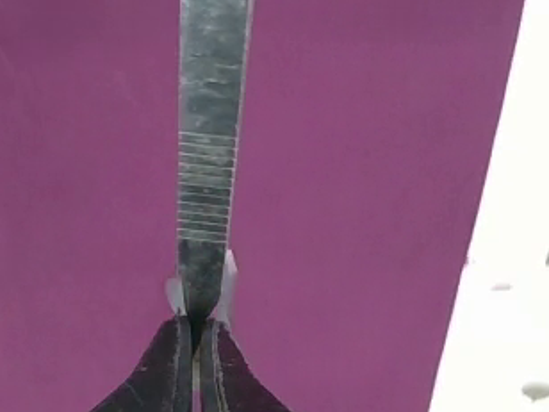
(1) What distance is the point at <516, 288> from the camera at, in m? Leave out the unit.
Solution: 0.313
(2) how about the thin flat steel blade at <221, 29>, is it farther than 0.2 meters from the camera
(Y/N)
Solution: N
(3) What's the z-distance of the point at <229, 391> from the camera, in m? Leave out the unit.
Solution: 0.099
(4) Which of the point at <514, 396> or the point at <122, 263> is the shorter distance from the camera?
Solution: point at <122, 263>
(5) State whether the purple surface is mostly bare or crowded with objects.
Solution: The purple surface is mostly bare.
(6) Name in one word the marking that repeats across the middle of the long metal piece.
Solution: Lines
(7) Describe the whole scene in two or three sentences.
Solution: A long, narrow silver metal piece runs from the top of the view down towards dark gripper fingers at the bottom. Behind it is a plain purple surface that fills most of the view. A bright white area with a few small greyish marks lies along the right side.
